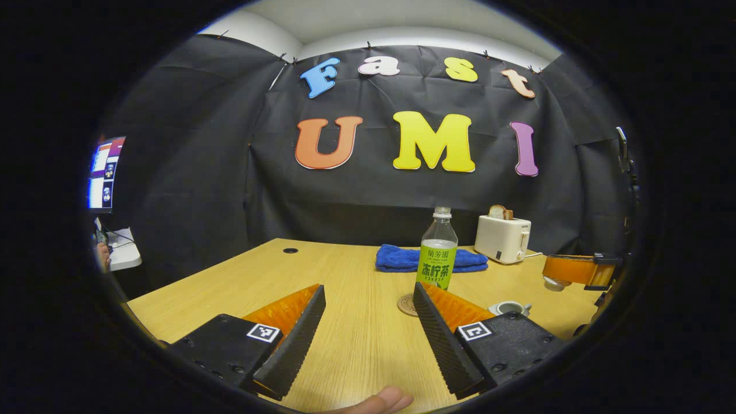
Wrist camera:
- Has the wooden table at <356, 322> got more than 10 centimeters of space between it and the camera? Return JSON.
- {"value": true}
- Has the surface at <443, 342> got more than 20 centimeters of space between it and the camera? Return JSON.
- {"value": false}
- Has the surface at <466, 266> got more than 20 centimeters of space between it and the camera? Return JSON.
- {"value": true}
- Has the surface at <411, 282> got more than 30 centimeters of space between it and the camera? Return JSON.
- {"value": true}
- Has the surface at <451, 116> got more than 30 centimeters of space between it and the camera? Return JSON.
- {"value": true}
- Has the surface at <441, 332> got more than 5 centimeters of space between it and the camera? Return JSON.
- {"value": true}
